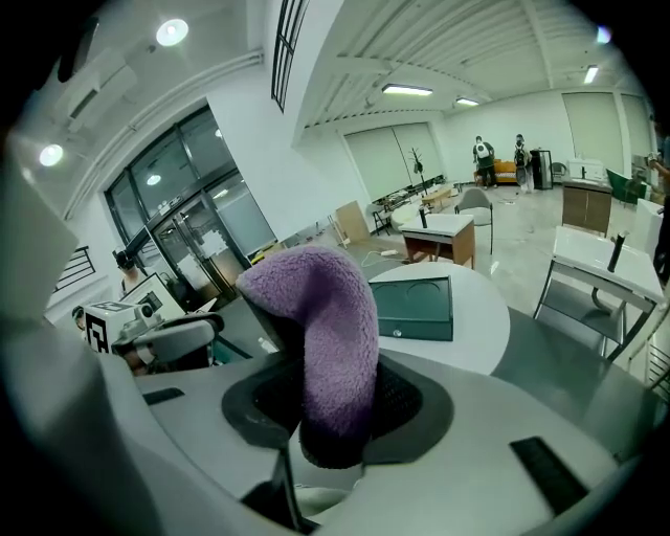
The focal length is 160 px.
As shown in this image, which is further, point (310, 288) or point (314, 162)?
point (314, 162)

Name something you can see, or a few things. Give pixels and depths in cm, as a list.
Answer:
- box [410, 307]: 34.5 cm
- cloth [326, 326]: 7.9 cm

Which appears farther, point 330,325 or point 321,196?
point 321,196

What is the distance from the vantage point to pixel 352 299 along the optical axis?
82mm

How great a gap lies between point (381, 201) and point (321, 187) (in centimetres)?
167.6

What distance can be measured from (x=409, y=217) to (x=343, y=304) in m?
3.783

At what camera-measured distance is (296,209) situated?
3.166 meters

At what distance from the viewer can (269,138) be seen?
2553 mm

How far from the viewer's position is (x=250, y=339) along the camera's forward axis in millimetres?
1781

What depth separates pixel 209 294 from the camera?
3206mm

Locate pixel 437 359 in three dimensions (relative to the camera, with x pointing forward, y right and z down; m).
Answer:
(0.273, 0.206, 0.188)

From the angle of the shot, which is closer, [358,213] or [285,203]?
[285,203]

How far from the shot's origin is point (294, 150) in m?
2.812

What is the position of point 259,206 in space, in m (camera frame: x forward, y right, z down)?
(2.890, -1.609, -1.279)

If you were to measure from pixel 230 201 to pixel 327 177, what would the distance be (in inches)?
85.79

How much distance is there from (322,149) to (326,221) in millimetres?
1725

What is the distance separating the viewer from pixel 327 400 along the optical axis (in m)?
0.066

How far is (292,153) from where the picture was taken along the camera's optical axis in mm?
2817
